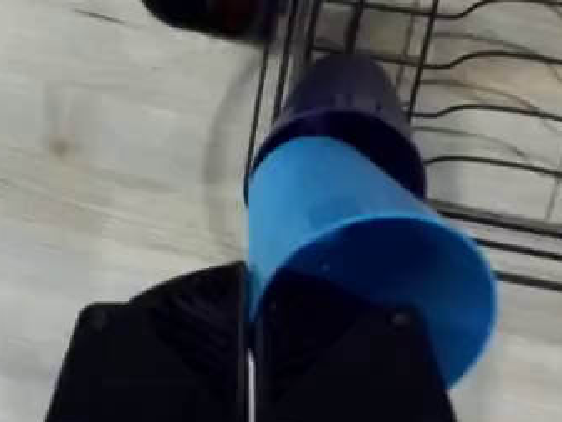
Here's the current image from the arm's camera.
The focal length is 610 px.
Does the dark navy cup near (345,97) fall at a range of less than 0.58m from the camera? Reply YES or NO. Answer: YES.
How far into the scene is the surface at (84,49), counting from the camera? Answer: 0.372m.
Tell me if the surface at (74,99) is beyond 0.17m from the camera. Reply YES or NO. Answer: YES.
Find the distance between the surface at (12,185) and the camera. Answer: 0.388m.
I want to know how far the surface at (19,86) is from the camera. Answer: 0.377m.
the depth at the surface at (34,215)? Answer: 0.392m.
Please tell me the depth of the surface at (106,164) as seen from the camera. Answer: 0.385m.
